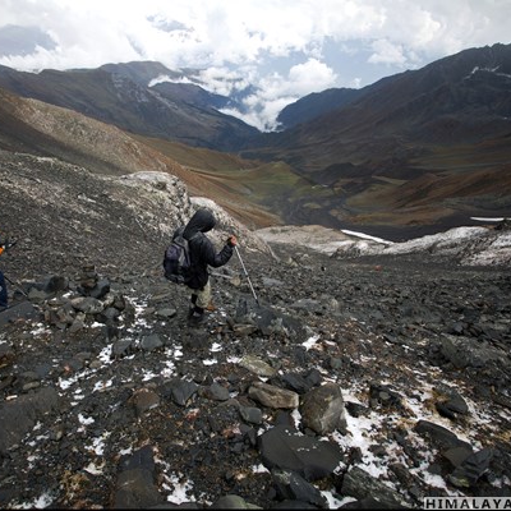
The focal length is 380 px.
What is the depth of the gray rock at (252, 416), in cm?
563.3
